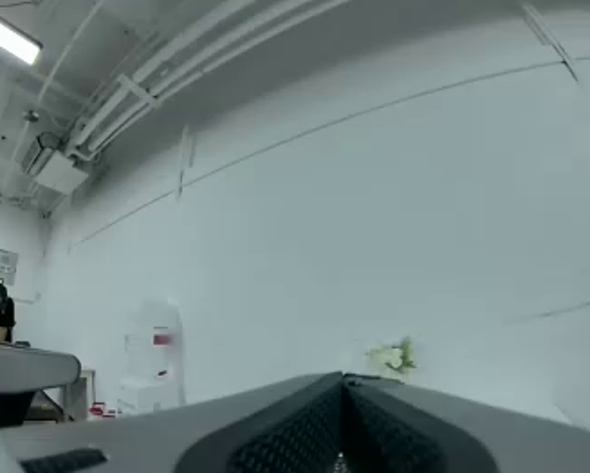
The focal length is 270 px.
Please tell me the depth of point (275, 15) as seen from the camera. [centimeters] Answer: Close to 140.0 cm.
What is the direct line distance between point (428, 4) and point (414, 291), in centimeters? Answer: Roughly 188.5 cm.
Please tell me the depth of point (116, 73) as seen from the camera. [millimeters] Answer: Estimated at 2490 mm.
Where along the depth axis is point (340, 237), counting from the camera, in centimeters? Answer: Estimated at 122.4 cm.
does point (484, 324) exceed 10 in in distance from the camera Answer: Yep.
